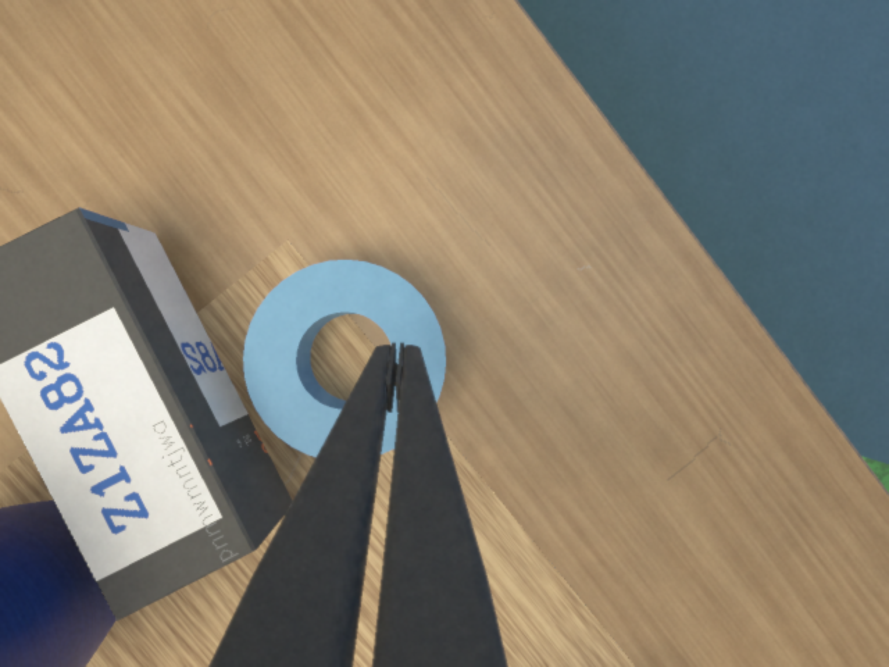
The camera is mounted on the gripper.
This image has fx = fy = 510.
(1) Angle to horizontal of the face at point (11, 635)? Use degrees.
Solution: 84
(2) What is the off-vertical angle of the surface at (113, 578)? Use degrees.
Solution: 90
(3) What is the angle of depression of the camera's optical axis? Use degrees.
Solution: 89
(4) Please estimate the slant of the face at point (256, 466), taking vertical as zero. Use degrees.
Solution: 0
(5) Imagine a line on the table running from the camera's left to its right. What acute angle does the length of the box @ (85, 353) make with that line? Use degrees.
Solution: 63
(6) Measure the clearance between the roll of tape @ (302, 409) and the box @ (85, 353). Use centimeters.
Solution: 1
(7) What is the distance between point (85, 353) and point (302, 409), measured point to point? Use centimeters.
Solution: 6
